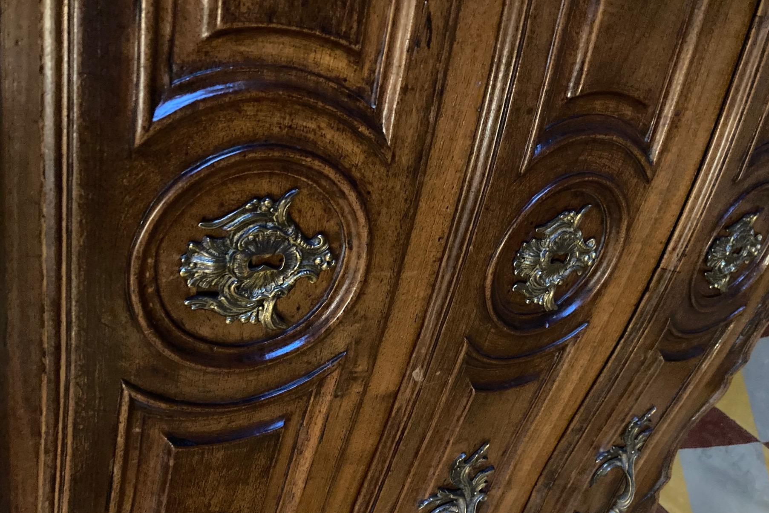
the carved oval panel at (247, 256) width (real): 0.161 m.
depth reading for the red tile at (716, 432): 1.114 m.
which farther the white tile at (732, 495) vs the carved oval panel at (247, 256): The white tile.
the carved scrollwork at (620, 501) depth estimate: 0.832 m.
